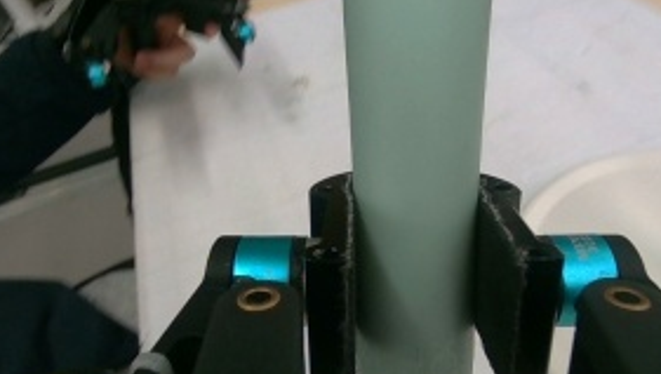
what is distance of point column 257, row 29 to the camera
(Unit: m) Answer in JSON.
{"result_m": 0.593}
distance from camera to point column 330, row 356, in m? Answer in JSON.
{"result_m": 0.073}
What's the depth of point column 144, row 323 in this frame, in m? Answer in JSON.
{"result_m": 0.336}
